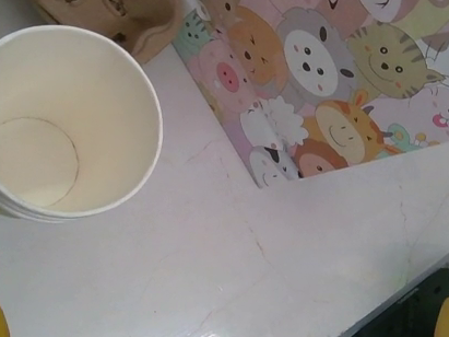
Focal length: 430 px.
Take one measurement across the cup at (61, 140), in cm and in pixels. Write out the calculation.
Actual size: about 8.8 cm
Edge pixels: (61, 25), (61, 221)
Apparent size = 221 - 25 = 196 px
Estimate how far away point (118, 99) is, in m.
0.232
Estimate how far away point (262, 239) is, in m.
0.414
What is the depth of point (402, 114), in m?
0.269
